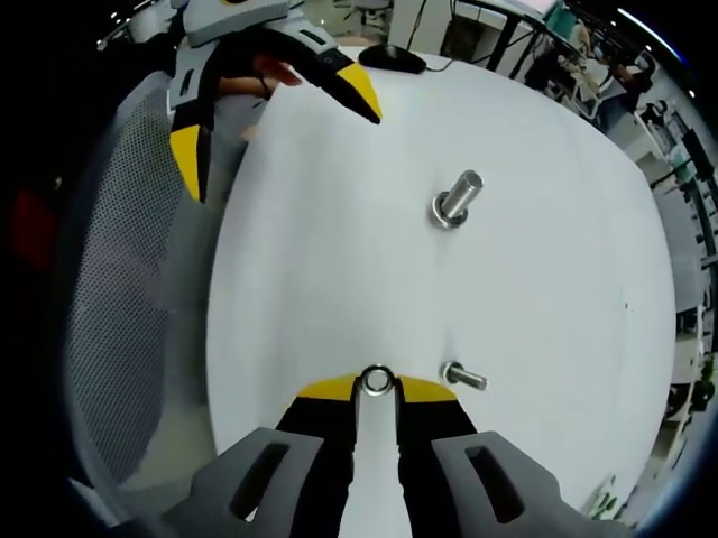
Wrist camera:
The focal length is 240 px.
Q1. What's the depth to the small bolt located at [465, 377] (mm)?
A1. 149 millimetres

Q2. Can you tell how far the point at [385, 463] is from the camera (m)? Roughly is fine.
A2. 0.16 metres

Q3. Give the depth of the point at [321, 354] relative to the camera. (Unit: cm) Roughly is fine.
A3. 18 centimetres

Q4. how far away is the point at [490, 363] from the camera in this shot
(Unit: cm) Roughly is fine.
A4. 19 centimetres

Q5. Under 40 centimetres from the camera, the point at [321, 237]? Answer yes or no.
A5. Yes

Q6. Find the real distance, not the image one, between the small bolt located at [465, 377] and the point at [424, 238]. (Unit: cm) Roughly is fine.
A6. 12 centimetres

